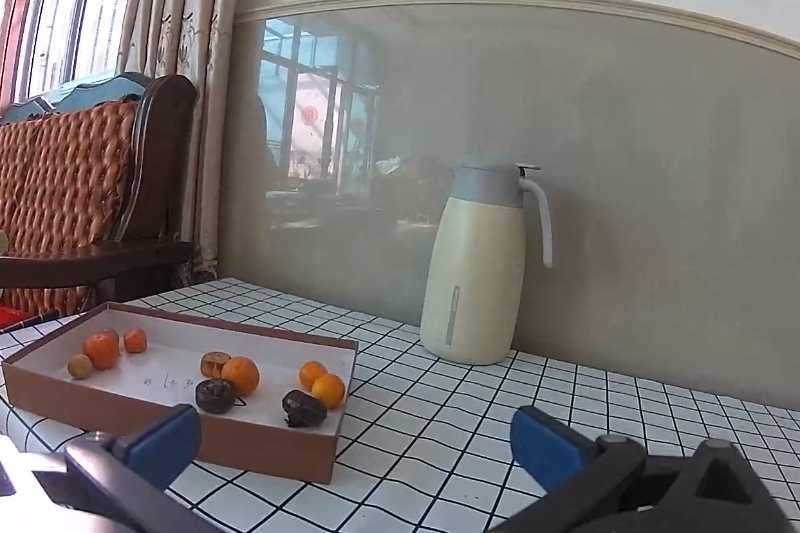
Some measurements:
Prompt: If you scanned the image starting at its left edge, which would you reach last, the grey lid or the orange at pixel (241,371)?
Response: The grey lid.

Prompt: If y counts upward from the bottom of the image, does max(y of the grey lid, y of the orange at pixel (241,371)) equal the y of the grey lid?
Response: Yes.

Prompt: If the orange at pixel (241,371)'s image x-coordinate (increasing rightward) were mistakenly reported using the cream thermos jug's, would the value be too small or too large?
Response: Too large.

